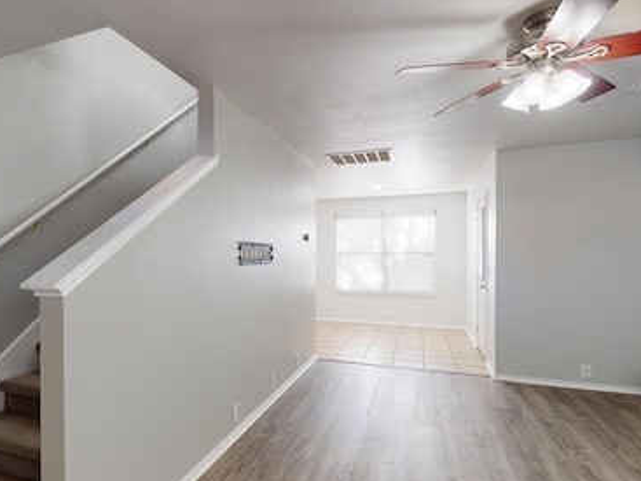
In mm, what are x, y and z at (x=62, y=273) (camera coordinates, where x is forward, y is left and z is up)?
(1480, 1013, -129)

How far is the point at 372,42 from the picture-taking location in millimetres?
2292

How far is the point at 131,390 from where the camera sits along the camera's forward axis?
185 cm

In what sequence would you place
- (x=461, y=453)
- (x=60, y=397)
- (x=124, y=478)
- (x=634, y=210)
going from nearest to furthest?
(x=60, y=397) < (x=124, y=478) < (x=461, y=453) < (x=634, y=210)

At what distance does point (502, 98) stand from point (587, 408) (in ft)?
9.31

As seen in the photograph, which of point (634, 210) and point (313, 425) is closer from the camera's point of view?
point (313, 425)

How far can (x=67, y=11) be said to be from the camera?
173 centimetres

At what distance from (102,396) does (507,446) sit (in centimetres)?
286

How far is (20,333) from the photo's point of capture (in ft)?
7.77

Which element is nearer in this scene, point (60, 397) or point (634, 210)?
point (60, 397)

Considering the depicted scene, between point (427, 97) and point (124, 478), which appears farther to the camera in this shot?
point (427, 97)

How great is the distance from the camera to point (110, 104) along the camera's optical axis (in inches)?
126

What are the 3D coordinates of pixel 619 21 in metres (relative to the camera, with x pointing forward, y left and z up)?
(2.36, -1.36, 1.02)

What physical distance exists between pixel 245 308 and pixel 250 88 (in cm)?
159

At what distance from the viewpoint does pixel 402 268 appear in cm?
844

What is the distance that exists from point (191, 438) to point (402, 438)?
166 centimetres

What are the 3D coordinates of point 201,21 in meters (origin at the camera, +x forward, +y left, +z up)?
(1.94, 0.57, 1.01)

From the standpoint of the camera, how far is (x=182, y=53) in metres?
2.24

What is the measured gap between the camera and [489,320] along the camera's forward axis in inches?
215

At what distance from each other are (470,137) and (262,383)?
2998 millimetres

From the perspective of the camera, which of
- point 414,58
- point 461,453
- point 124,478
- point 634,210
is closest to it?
point 124,478

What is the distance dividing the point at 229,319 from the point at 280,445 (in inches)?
38.9

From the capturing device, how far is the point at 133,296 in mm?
1887
